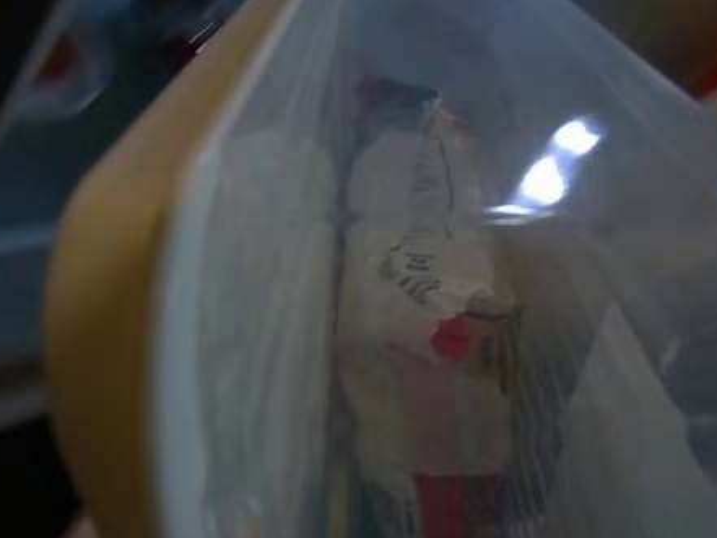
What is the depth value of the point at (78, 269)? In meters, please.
0.059 m
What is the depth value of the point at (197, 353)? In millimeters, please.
61 mm
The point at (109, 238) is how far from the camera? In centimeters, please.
5.9 cm
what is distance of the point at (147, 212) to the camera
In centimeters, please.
5.9 cm
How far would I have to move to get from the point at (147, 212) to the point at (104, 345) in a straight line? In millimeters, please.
12 mm
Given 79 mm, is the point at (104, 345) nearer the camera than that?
yep
